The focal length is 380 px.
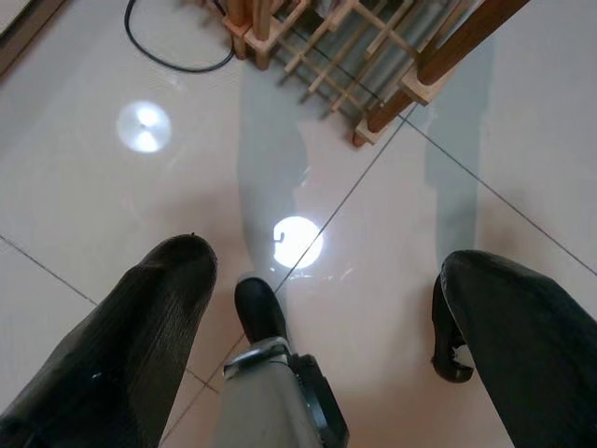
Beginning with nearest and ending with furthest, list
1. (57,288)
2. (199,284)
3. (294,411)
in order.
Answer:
(199,284)
(294,411)
(57,288)

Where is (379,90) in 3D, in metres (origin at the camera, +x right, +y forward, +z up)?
(0.139, 0.684, 0.245)

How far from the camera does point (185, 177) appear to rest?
2.104ft

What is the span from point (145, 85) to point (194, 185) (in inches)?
7.18

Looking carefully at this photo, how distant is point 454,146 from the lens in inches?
26.96

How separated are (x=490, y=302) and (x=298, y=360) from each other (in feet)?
0.860

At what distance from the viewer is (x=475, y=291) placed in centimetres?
8.8

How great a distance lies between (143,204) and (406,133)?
46.7cm

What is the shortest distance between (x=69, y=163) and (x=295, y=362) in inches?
20.13

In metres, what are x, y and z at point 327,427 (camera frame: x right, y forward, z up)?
(0.018, 0.262, -0.138)

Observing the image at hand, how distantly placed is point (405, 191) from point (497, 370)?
0.617 m

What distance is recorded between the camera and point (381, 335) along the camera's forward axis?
0.682m

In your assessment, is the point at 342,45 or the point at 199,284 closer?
the point at 199,284

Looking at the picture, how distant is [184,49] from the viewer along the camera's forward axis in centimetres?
63.4

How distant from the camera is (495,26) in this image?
0.915 feet

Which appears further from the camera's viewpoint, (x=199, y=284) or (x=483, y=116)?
(x=483, y=116)

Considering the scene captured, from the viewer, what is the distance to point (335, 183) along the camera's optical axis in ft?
2.165

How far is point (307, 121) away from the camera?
0.654 meters

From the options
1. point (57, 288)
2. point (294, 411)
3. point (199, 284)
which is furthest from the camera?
point (57, 288)

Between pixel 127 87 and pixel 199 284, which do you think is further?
pixel 127 87

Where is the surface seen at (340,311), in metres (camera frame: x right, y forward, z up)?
(0.069, 0.676, -0.151)

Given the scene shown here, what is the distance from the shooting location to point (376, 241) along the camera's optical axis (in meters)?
0.679

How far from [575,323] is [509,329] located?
13mm
